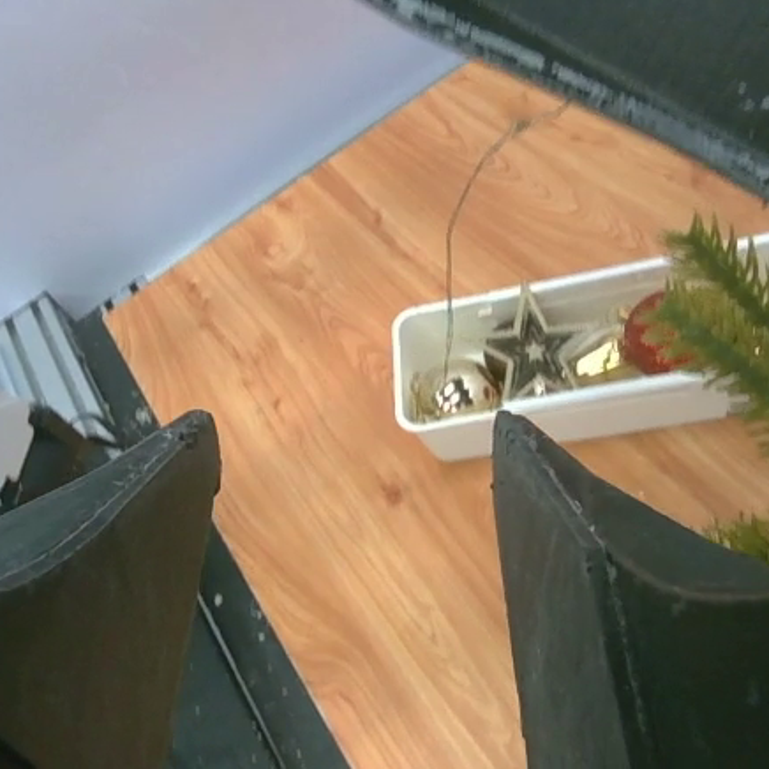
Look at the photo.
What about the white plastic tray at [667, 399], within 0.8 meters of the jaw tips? Yes.
